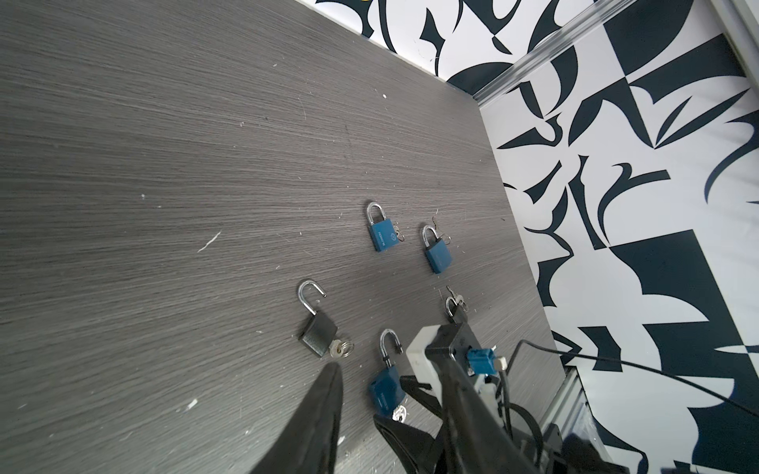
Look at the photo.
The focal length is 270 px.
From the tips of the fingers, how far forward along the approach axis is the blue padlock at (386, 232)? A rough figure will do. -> 25 cm
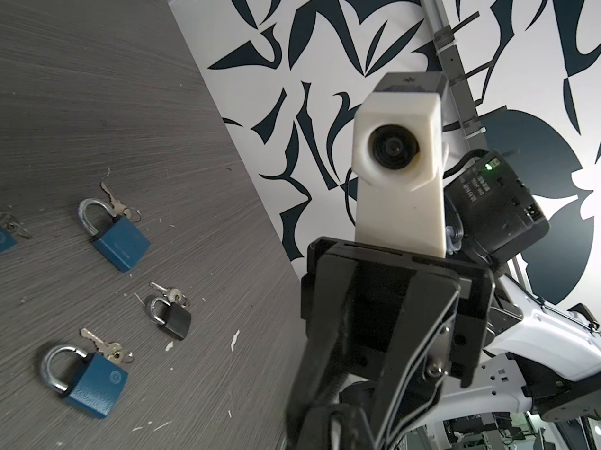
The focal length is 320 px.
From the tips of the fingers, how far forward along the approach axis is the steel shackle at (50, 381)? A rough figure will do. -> 11 cm
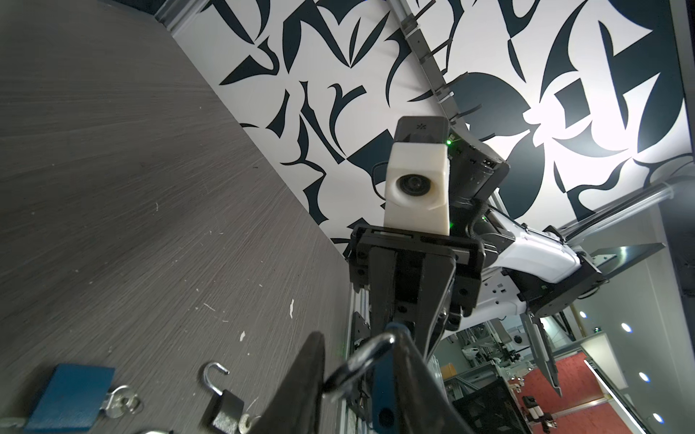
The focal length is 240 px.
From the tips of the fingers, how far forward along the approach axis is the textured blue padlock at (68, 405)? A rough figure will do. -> 4 cm
